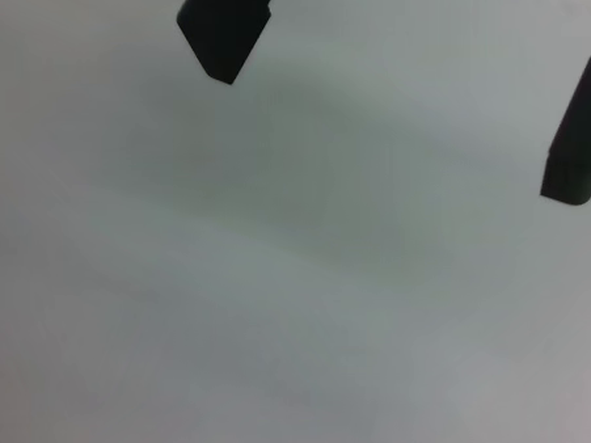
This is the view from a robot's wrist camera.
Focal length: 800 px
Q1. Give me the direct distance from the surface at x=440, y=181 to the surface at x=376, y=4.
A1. 0.101 m

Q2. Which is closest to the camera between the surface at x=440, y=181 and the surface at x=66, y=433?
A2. the surface at x=66, y=433

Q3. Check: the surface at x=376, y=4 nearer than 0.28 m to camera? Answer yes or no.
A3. no

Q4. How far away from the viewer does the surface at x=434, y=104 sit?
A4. 0.336 m

